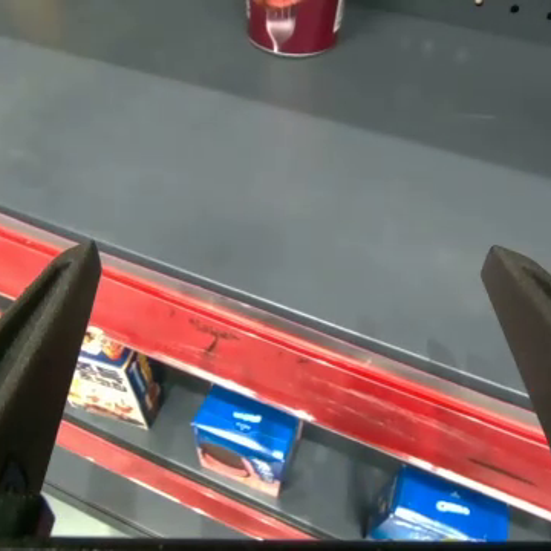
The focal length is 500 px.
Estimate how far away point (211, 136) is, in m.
0.310
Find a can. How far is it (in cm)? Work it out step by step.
Pixel: (294, 25)
Endpoints: (248, 28), (339, 28)
Size in the image = 339 − 248 = 91 px
Real size ≈ 6.4 cm
Distance = focal length × real size ÷ size in the image = 500 × 6.4 ÷ 91 = 35.2 cm
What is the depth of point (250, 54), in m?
0.363
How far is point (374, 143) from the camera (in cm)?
31.1
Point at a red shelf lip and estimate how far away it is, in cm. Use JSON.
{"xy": [430, 421], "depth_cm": 22.9}
